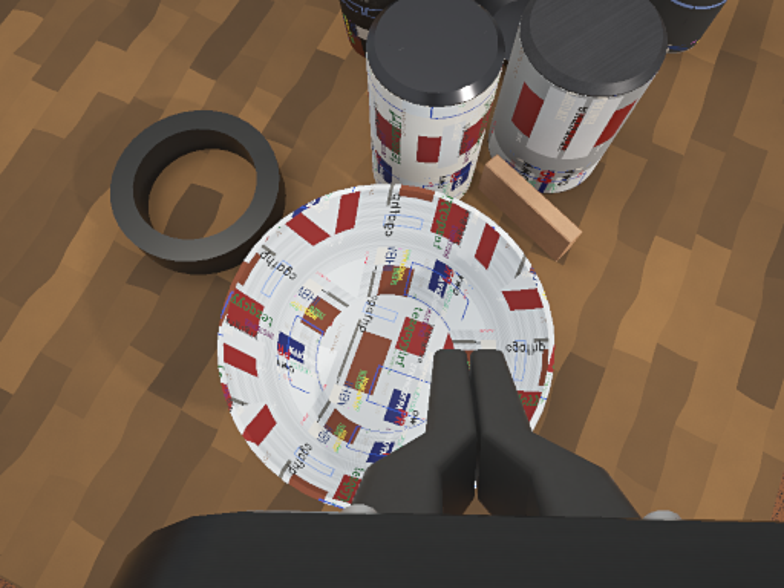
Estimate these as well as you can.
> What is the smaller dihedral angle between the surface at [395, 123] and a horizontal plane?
Approximately 90°
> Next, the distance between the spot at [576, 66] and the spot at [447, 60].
Approximately 0.07 m
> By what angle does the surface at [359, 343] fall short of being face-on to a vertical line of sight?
Approximately 0°
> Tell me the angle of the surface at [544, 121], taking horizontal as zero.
Approximately 90°
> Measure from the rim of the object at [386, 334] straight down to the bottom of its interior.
Approximately 0.07 m
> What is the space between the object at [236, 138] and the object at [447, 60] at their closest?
Approximately 0.06 m
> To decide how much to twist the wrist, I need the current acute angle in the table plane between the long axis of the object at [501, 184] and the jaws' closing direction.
Approximately 47°
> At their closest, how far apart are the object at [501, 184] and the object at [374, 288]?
Approximately 0.05 m
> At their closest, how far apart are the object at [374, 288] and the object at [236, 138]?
Approximately 0.04 m
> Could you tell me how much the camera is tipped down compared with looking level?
Approximately 73°
